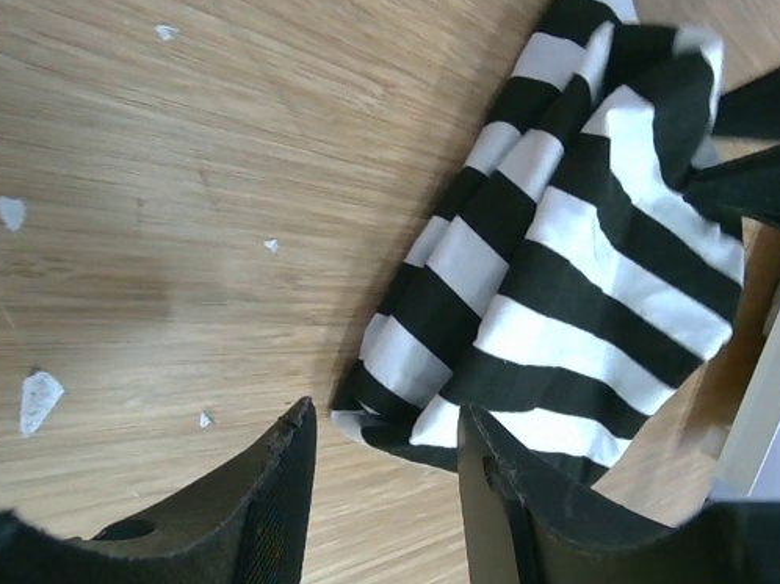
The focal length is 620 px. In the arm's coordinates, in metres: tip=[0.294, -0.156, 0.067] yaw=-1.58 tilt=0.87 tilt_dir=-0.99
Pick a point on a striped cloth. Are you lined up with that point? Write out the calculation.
Striped cloth: at (561, 293)
Where the gripper would land, going straight down: (260, 341)
Error right in the image ≈ 0.086 m
Error up in the image ≈ 0.006 m
Image right, in the arm's axes = (cos(yaw), sin(yaw)) = (cos(-1.58), sin(-1.58)) = (-0.009, -1.000)
Image up, in the arm's axes = (-sin(yaw), cos(yaw)) = (1.000, -0.009)
Move = error right × image right + error up × image up = 0.086 × (-0.009, -1.000) + 0.006 × (1.000, -0.009) = (0.005, -0.086) m
Goal = tip + move = (0.294, -0.156) + (0.005, -0.086) = (0.299, -0.242) m
Distance to move = √(0.005² + (-0.086)²) = 0.086 m
Lined up (within 0.02 m)? 0.086 ≥ 0.02, so no
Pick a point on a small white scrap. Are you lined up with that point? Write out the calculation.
Small white scrap: at (43, 389)
Where the gripper would land, going straight down: (260, 341)
Error right in the image ≈ -0.059 m
Error up in the image ≈ 0.007 m (measured parallel to the ground, though from here the point appears below the landing spot)
Image right, in the arm's axes = (cos(yaw), sin(yaw)) = (cos(-1.58), sin(-1.58)) = (-0.009, -1.000)
Image up, in the arm's axes = (-sin(yaw), cos(yaw)) = (1.000, -0.009)
Move = error right × image right + error up × image up = -0.059 × (-0.009, -1.000) + 0.007 × (1.000, -0.009) = (0.008, 0.059) m
Goal = tip + move = (0.294, -0.156) + (0.008, 0.059) = (0.302, -0.097) m
Distance to move = √(0.008² + 0.059²) = 0.060 m
Lined up (within 0.02 m)? 0.060 ≥ 0.02, so no
